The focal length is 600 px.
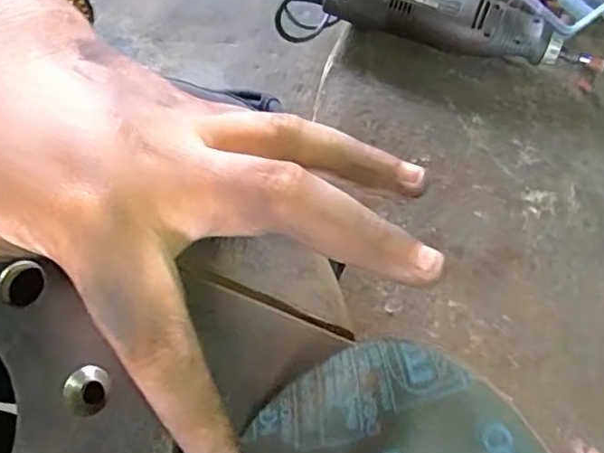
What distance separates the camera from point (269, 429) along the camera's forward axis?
19.0 centimetres

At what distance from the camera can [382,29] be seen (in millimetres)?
514

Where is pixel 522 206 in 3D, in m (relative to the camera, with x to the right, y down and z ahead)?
(0.173, -0.016, 0.466)

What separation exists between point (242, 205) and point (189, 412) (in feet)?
0.181

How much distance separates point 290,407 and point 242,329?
31 mm

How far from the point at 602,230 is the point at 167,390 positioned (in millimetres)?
394

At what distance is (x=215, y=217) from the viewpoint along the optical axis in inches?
6.43

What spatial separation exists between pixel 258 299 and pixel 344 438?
5.4cm

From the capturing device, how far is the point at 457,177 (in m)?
0.475

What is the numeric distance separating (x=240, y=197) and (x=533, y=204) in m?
0.365

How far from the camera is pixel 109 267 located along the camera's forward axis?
6.12 inches

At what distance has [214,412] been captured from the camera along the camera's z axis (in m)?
0.167

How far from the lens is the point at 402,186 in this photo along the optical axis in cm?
18.5

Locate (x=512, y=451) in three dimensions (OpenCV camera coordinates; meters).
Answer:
(0.046, 0.049, 0.135)

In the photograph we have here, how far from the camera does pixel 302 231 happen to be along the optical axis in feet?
0.520

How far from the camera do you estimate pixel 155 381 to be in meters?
0.160

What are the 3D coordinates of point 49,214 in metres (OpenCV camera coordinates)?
(-0.064, -0.004, 0.157)
